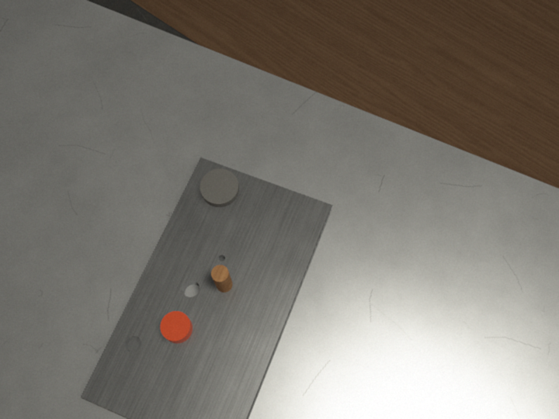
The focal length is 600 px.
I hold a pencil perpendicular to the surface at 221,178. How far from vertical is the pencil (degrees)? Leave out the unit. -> 0
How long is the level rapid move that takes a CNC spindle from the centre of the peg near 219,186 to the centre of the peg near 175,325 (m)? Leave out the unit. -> 0.104
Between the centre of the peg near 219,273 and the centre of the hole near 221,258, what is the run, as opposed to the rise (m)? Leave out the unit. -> 0.019
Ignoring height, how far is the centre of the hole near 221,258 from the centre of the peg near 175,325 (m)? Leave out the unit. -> 0.056
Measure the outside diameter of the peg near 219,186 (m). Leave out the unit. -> 0.028
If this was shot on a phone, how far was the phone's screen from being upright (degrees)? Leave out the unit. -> 69
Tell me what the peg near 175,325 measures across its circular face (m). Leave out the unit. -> 0.020
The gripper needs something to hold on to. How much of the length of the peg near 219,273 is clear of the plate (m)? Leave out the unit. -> 0.029
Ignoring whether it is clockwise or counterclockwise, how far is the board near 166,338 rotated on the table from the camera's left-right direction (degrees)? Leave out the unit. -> 68
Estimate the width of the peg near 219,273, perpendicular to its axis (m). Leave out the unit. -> 0.011
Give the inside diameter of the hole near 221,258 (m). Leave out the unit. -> 0.005
